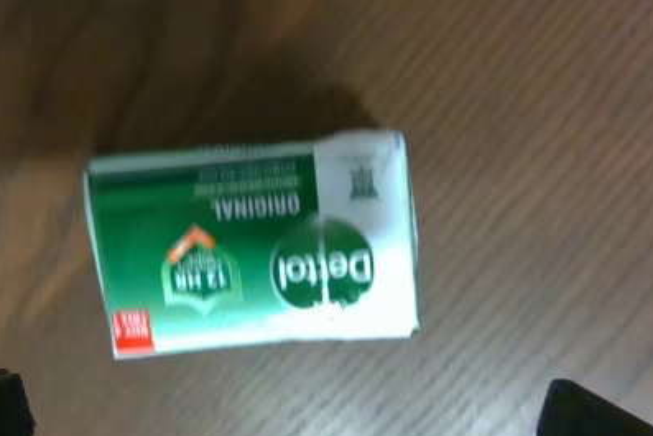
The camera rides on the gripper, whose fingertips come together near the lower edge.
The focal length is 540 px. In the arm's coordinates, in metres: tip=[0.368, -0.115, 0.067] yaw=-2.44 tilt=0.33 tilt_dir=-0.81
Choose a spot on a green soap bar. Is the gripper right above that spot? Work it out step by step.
Green soap bar: at (254, 237)
Spot straight below the gripper: (280, 333)
Offset right in the picture ≈ -0.007 m
Offset up in the picture ≈ 0.027 m
Picture right, in the arm's axes = (cos(yaw), sin(yaw)) = (cos(-2.44), sin(-2.44)) = (-0.764, -0.645)
Picture up, in the arm's axes = (-sin(yaw), cos(yaw)) = (0.645, -0.764)
Move = offset right × picture right + offset up × picture up = -0.007 × (-0.764, -0.645) + 0.027 × (0.645, -0.764) = (0.023, -0.016) m
Goal = tip + move = (0.368, -0.115) + (0.023, -0.016) = (0.391, -0.131) m
Distance to move = √(0.023² + (-0.016)²) = 0.028 m
Lined up (within 0.02 m)? 0.028 ≥ 0.02, so no
